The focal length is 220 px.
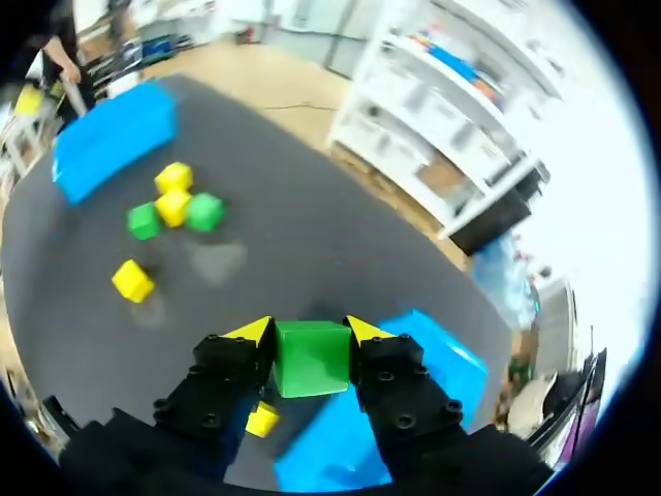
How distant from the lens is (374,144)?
51.79 inches

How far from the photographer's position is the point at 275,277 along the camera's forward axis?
24.1 centimetres

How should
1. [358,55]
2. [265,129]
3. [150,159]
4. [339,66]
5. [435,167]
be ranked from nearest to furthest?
[150,159], [265,129], [435,167], [358,55], [339,66]

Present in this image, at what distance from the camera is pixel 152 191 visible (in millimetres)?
235

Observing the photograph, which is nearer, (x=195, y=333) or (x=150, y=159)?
(x=195, y=333)

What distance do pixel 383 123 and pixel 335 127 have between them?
34.8 cm

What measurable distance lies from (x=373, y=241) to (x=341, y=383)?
9.13 inches

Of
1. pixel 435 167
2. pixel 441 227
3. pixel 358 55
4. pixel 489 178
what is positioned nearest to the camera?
pixel 489 178

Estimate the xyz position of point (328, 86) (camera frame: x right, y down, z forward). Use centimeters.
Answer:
(14.1, -181.3, 209.1)

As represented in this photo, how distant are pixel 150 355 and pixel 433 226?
5.397ft

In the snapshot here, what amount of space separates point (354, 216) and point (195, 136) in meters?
0.295

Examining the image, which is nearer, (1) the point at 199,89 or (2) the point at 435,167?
(1) the point at 199,89

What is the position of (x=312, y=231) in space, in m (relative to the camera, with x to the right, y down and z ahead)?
(-0.006, -0.012, 0.281)

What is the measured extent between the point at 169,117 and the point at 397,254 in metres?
0.416

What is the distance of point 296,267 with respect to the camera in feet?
0.833

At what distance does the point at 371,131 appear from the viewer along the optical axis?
1.259m

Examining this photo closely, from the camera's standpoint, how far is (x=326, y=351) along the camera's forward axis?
0.306 feet

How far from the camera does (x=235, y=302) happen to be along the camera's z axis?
0.706ft

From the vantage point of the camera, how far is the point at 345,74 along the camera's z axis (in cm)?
242.3

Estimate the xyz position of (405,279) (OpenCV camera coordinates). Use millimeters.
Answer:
(125, 55, 290)

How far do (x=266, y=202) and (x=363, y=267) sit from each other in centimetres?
15.3

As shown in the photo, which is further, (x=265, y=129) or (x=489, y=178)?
(x=489, y=178)

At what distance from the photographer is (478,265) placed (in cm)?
131.0
